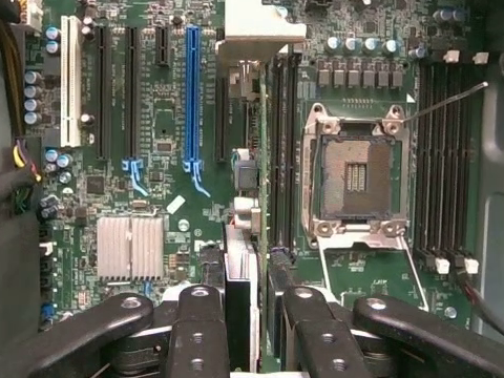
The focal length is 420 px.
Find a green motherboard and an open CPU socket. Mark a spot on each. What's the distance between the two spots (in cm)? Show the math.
Green motherboard: at (158, 137), depth ≈ 28.6 cm
Open CPU socket: at (354, 173), depth ≈ 29.0 cm
Difference in the image plane ≈ 14.0 cm
Depth difference = 29.0 - 28.6 = 0.4 cm
Straight-line distance = √(difference in the image plane² + depth difference²) = √(14.0² + 0.4²) = 14.0 cm
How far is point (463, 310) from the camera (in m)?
0.299
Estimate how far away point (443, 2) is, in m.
0.290
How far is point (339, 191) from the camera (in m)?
0.290
